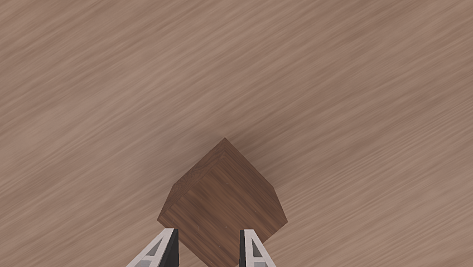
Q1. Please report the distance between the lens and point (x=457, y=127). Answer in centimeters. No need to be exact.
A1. 19

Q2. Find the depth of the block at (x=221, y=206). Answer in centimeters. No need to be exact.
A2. 14

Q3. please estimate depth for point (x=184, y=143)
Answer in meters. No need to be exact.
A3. 0.18

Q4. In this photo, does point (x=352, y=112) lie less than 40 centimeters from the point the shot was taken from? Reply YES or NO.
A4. YES

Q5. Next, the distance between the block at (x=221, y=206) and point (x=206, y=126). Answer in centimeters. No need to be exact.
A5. 6

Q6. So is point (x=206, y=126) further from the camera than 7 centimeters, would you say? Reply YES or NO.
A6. YES

